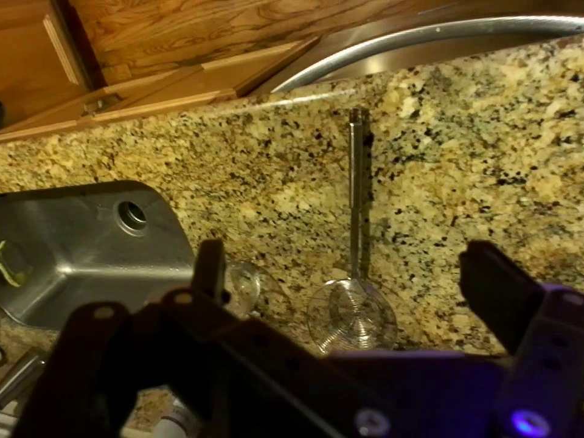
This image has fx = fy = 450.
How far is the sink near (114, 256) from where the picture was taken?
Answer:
1.243m
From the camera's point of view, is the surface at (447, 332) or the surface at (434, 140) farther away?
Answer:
the surface at (447, 332)
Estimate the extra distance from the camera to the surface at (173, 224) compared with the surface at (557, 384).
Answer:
1.025m
